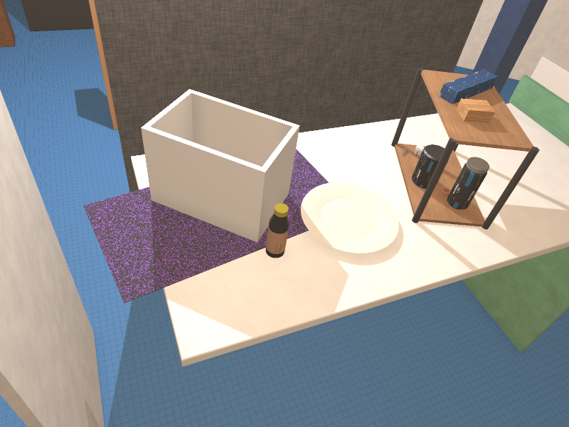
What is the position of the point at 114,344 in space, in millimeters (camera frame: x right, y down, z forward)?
(-674, 519, 1719)

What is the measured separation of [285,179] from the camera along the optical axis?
3.569 ft

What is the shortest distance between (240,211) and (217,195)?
64 mm

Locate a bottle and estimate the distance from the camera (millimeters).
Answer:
[277, 231], 953 millimeters

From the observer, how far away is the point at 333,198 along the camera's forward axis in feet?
3.88

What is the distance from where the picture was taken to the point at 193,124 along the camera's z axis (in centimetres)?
114.0

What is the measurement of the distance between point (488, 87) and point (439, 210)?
35.4cm

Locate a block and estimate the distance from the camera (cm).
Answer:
[475, 110], 102.7 cm

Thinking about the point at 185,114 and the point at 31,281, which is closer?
the point at 31,281

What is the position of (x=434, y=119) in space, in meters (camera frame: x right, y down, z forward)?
(0.539, -0.339, 1.555)

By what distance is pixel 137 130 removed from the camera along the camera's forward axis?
157.5 cm

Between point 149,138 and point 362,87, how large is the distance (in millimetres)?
1140

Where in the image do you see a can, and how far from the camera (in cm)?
(427,165), 119.8 cm

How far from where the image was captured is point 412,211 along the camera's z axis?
1.19m

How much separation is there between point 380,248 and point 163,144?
0.56 meters

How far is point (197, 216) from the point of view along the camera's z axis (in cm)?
107.3

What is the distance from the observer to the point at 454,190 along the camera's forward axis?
1.18 m

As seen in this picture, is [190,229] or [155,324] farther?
[155,324]

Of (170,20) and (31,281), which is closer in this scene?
(31,281)

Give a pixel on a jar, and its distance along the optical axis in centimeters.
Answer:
[468,183], 113.4 centimeters

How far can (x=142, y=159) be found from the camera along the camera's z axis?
47.84 inches
